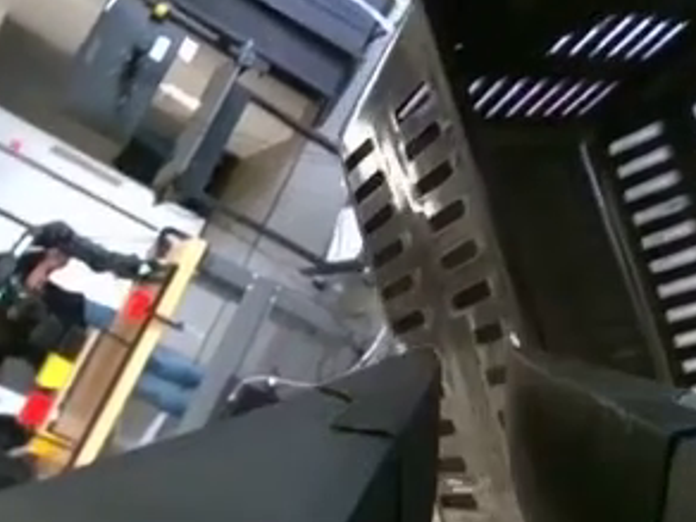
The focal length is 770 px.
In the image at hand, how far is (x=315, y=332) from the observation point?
11.031 feet

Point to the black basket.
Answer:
(465,458)

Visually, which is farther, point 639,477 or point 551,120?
point 551,120

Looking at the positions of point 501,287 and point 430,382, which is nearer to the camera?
point 430,382

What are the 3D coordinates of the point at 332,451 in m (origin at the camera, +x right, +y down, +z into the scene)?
(-0.001, 0.015, 0.062)

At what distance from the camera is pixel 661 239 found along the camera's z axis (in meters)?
0.196

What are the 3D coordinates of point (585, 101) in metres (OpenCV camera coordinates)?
(0.062, -0.042, 0.197)

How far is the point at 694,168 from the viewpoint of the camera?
18.8cm

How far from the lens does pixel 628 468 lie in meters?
0.068

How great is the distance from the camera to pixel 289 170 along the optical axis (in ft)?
13.861

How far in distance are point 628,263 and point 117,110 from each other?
3.450 meters

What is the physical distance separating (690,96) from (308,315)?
10.246ft

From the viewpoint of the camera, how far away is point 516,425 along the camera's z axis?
96 mm

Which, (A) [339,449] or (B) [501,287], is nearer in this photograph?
(A) [339,449]

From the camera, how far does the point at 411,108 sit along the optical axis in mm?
164

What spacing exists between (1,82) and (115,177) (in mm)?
784

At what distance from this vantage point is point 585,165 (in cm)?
20.6

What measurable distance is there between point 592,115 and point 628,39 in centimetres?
3.0
